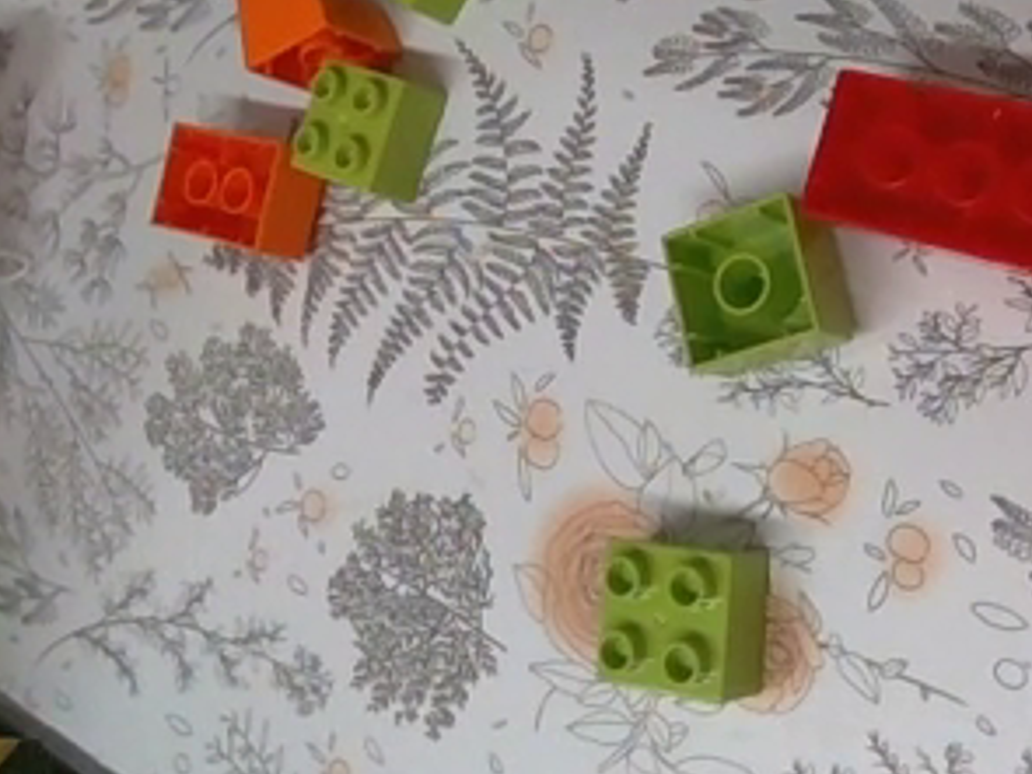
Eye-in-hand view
Q1. To grasp the green brick near column 687, row 611, what opening width is needed? No need to be exact. Tell me briefly.
A1. The width across the green brick near column 687, row 611 works out to 4 centimetres.

Q2. What is the distance between the camera and the green brick near column 687, row 611? No need to be exact. Tell me briefly.
A2. In camera coordinates, the green brick near column 687, row 611 has a depth of 29 centimetres.

